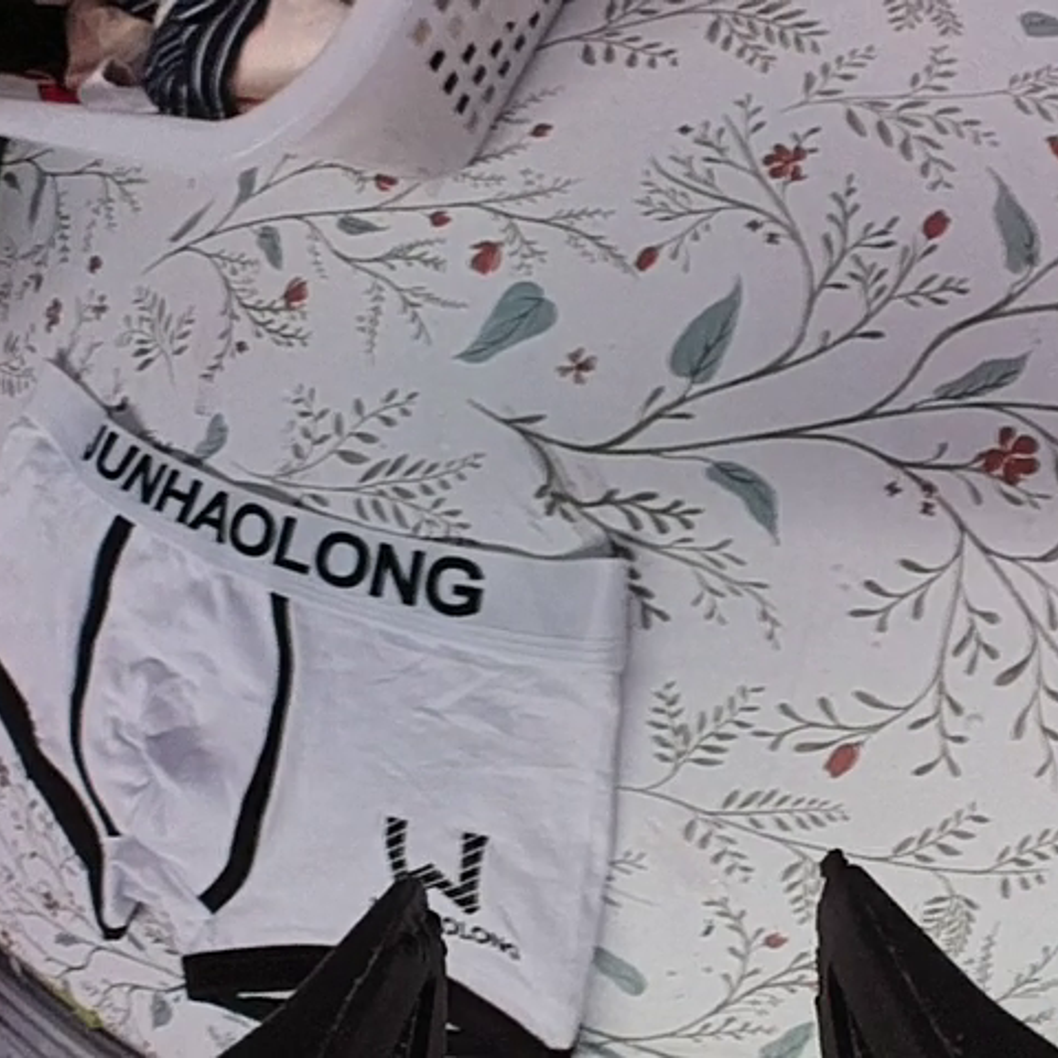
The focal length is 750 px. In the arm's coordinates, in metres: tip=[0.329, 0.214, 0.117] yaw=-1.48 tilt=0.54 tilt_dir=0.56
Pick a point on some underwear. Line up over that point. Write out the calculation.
Underwear: pixel (270, 706)
Going straight down, the gripper lands at: (733, 725)
Error right in the image ≈ -0.162 m
Error up in the image ≈ -0.004 m
Image right, in the arm's axes = (cos(yaw), sin(yaw)) = (cos(-1.48), sin(-1.48)) = (0.091, -0.996)
Image up, in the arm's axes = (-sin(yaw), cos(yaw)) = (0.996, 0.091)
Move = error right · image right + error up · image up = -0.162 · (0.091, -0.996) + (-0.004) · (0.996, 0.091) = (-0.019, 0.161) m
Goal = tip + move = (0.329, 0.214) + (-0.019, 0.161) = (0.310, 0.375) m
Distance to move = √((-0.019)² + 0.161²) = 0.162 m
Already lined up (within 0.02 m)? 0.162 ≥ 0.02, so no
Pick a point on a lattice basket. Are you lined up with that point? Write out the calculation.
Lattice basket: pixel (402, 98)
Going straight down, the gripper lands at: (733, 725)
Error right in the image ≈ -0.068 m
Error up in the image ≈ 0.164 m
Image right, in the arm's axes = (cos(yaw), sin(yaw)) = (cos(-1.48), sin(-1.48)) = (0.091, -0.996)
Image up, in the arm's axes = (-sin(yaw), cos(yaw)) = (0.996, 0.091)
Move = error right · image right + error up · image up = -0.068 · (0.091, -0.996) + 0.164 · (0.996, 0.091) = (0.157, 0.083) m
Goal = tip + move = (0.329, 0.214) + (0.157, 0.083) = (0.486, 0.297) m
Distance to move = √(0.157² + 0.083²) = 0.178 m
Lined up (within 0.02 m)? 0.178 ≥ 0.02, so no
